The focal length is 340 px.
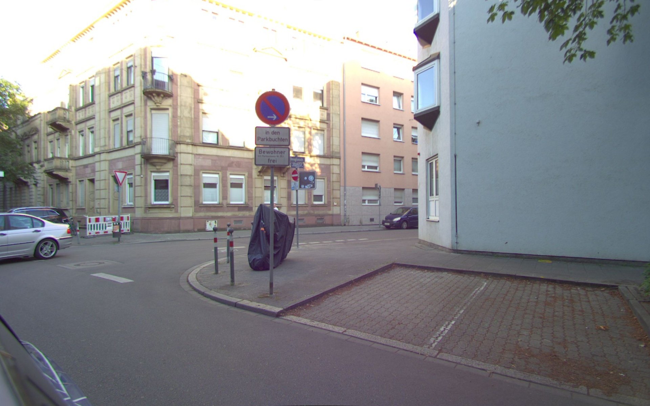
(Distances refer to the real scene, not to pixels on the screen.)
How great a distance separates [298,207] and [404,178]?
35.5ft

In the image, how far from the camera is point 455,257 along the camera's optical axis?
9.06 metres

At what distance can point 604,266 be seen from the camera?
296 inches

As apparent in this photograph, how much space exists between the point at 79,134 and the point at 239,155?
43.8ft

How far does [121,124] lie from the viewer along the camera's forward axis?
21228 millimetres

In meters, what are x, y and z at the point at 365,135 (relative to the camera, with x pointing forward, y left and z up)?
(27.45, -3.68, 5.23)

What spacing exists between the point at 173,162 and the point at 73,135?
11.9m

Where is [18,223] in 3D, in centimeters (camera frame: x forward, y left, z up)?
(1065, 951, -65)

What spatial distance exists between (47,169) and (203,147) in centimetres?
1433

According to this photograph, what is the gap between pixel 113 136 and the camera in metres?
22.0

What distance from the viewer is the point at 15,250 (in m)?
9.35

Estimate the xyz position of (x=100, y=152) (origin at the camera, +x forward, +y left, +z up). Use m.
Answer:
(22.54, 14.67, 3.22)

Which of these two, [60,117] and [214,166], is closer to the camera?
[214,166]

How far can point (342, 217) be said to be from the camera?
84.4 feet

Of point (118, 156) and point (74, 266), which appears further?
point (118, 156)

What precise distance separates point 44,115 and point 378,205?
29368mm

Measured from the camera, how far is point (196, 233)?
19.8m

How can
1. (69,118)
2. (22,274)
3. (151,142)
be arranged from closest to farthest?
(22,274), (151,142), (69,118)

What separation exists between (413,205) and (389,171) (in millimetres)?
4300

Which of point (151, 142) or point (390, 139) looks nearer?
point (151, 142)

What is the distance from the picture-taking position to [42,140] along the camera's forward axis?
95.6 ft

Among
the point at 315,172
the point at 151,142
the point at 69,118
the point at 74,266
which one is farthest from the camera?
the point at 69,118

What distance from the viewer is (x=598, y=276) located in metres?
6.55
